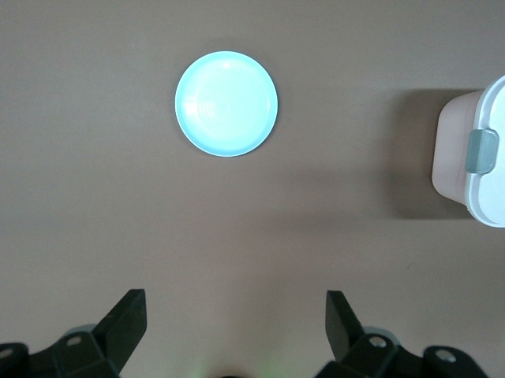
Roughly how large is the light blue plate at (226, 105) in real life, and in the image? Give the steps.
True size ≈ 18.5 cm
Edges: (226, 51), (226, 156)
Apparent size = 156 − 51 = 105 px
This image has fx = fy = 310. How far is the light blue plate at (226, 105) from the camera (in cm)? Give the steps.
Distance from the camera = focal length × true size / apparent size = 310 × 18.5 / 105 = 54.6 cm
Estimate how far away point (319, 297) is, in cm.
65.0
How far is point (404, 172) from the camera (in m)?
0.61
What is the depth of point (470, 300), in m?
0.67
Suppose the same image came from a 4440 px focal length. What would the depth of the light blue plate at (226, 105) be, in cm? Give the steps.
Distance from the camera = focal length × true size / apparent size = 4440 × 18.5 / 105 = 782.3 cm
